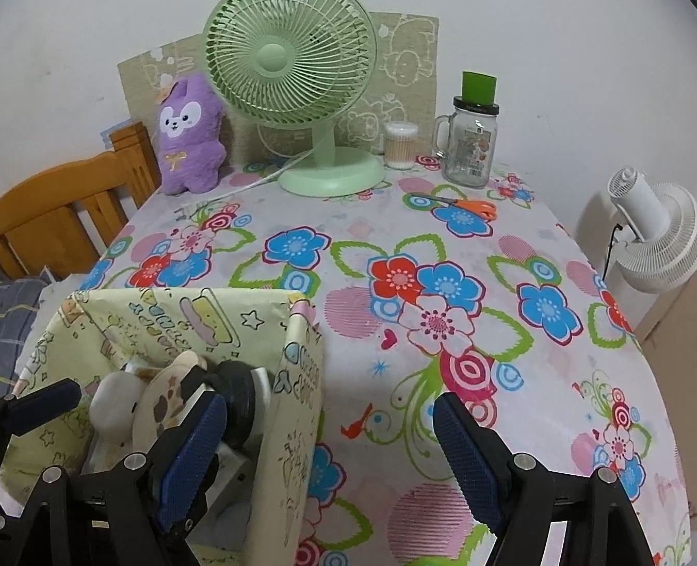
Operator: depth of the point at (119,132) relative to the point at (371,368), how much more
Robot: 20.6 cm
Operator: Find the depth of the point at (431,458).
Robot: 18.8 cm
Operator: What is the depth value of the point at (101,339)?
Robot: 20.0 cm
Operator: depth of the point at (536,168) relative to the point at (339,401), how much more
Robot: 35.9 cm
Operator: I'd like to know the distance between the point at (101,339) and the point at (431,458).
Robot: 27.2 cm
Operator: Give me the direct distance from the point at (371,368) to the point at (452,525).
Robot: 13.6 cm
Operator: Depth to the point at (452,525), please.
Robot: 15.2 cm
